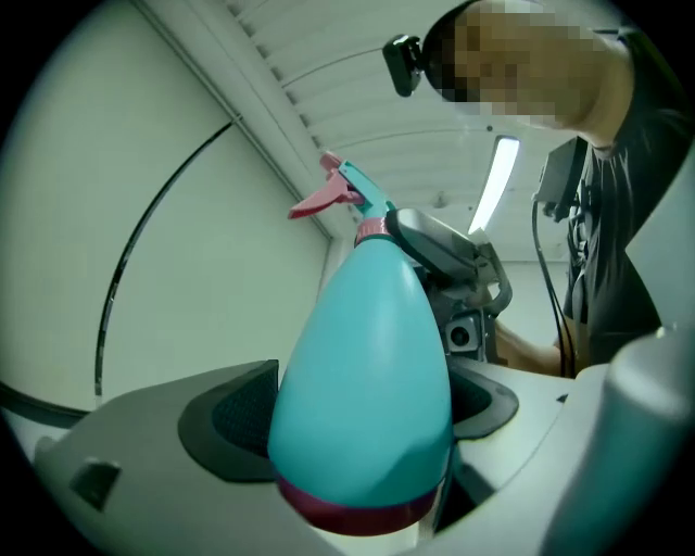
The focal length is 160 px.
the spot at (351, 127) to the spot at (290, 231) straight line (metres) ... 1.2
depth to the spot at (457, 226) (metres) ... 2.2
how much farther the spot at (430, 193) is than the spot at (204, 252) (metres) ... 1.0
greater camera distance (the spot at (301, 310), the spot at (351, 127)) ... spot at (301, 310)
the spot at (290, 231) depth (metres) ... 1.6
